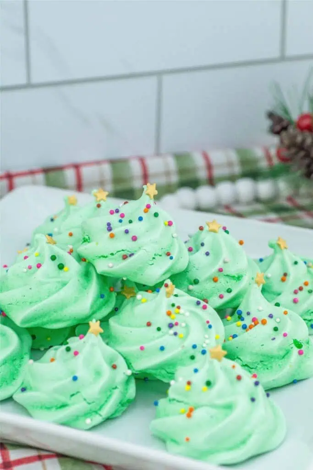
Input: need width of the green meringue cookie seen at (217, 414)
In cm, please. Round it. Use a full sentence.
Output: The real width of the green meringue cookie seen at (217, 414) is roughly 5cm.
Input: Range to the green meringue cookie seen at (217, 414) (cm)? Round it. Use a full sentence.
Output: The distance between the lens and the green meringue cookie seen at (217, 414) is 42cm.
